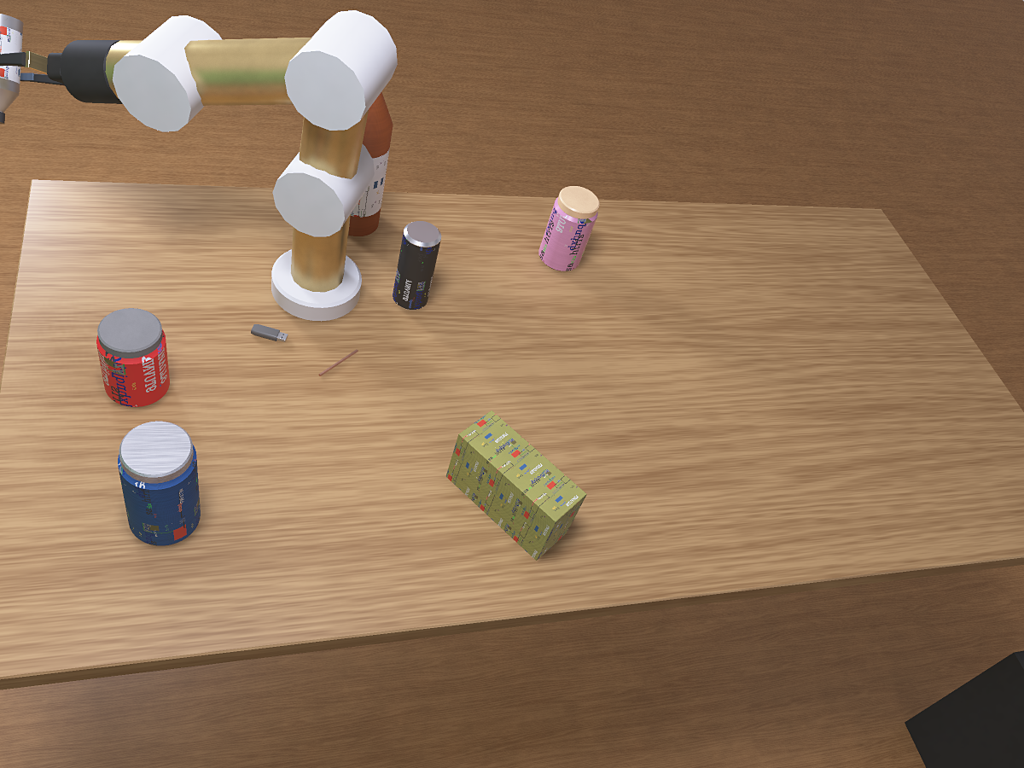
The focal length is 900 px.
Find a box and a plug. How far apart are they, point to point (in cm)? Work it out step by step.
Box: pixel (514, 484), depth ≈ 106.1 cm
Plug: pixel (268, 333), depth ≈ 123.2 cm
Difference in the image plane ≈ 38.6 cm
Depth difference = 123.2 − 106.1 = 17.1 cm
Total distance = √(difference in the image plane² + depth difference²) = √(38.6² + 17.1²) = 42.2 cm
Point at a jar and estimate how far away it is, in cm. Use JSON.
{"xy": [160, 482], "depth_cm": 91.9}
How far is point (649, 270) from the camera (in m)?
1.519
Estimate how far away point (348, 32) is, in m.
1.009
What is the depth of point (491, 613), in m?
1.051
